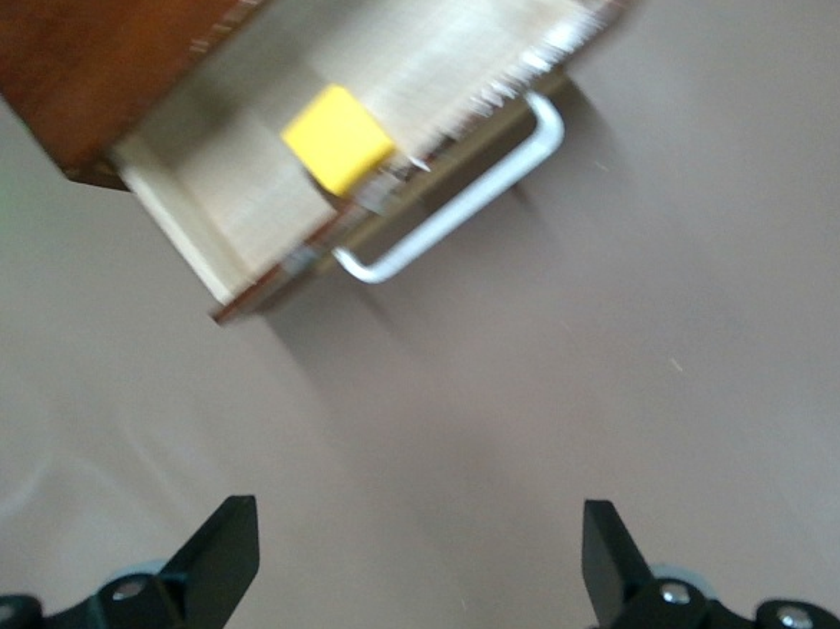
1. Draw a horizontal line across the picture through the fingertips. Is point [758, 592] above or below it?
In the picture, point [758, 592] is below the fingertips.
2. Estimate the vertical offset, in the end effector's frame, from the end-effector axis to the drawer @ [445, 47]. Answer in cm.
The gripper should go 21.5 centimetres up.
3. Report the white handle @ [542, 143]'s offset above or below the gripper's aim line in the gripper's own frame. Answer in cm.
Move the gripper 14.4 centimetres up.
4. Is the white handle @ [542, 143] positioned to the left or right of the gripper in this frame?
From what I can see, right.
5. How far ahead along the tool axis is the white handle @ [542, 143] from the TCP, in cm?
Looks like 21.0 centimetres.
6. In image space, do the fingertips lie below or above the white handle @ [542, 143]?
In the photo, the fingertips are below the white handle @ [542, 143].
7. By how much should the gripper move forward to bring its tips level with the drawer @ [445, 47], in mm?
I'd say 243 millimetres.
